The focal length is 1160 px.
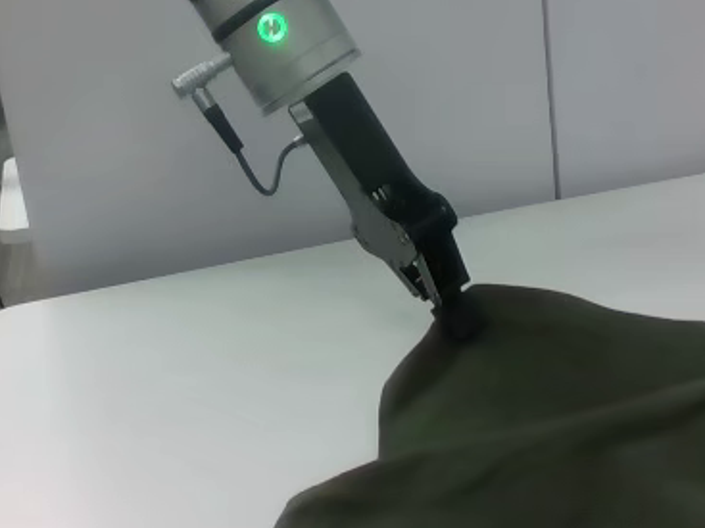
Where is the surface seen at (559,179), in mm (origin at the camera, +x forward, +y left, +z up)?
(901, -159, 65)

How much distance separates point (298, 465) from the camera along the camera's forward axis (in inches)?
21.89

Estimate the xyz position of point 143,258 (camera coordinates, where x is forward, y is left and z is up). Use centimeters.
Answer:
(86.3, 15.7, 0.4)

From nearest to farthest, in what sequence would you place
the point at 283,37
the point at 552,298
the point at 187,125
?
the point at 283,37 → the point at 552,298 → the point at 187,125

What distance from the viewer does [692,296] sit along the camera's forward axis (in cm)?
68.0

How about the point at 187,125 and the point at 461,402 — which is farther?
the point at 187,125

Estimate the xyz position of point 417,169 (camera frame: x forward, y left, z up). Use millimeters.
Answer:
(880, -49, 71)

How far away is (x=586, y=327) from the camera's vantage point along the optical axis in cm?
64.3

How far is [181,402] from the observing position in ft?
2.096

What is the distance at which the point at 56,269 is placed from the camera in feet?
2.813

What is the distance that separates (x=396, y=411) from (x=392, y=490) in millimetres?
82

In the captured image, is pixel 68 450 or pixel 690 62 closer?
pixel 68 450

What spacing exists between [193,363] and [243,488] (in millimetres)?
156

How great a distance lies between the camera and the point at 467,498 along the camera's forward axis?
0.502 meters

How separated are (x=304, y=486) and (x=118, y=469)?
0.100 m

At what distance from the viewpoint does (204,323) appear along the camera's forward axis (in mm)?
744

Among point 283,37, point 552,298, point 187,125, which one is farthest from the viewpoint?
point 187,125

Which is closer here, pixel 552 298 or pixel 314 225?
pixel 552 298

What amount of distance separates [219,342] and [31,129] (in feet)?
0.758

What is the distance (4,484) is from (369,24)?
1.400 feet

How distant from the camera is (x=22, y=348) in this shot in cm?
74.1

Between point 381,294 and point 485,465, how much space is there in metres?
0.242

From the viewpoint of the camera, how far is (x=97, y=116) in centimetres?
82.1
